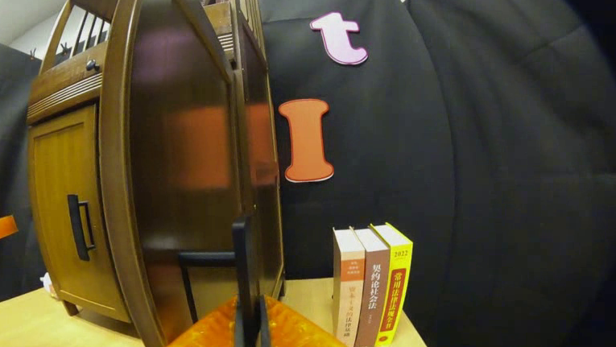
Can you tell how far point (x=299, y=147) is from the camera? Use centimetres. Digits only.
Answer: 88.5
Can you tell how far point (x=66, y=275) is from the camera? Use centimetres. Digits only.
Answer: 35.3
Can you tell how far point (x=91, y=283) is from the camera? Use centimetres. Digits only.
Answer: 35.1
Can you tell how far point (x=378, y=83) is from the camera? Use centimetres. Digits only.
Answer: 88.4
